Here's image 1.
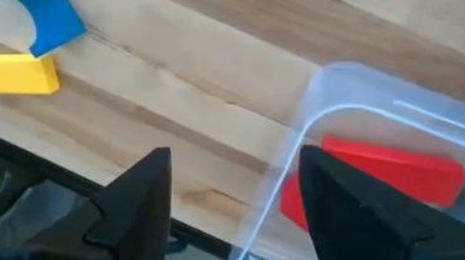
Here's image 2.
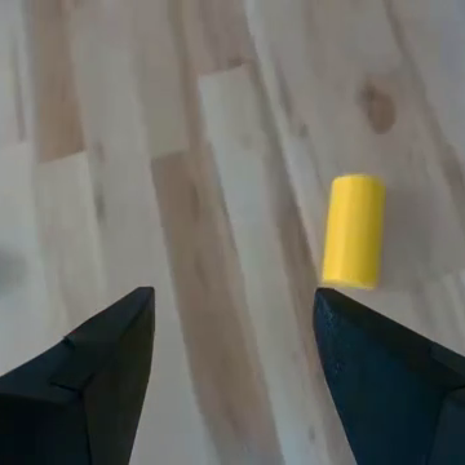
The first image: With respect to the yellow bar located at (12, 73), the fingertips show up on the right side of the frame.
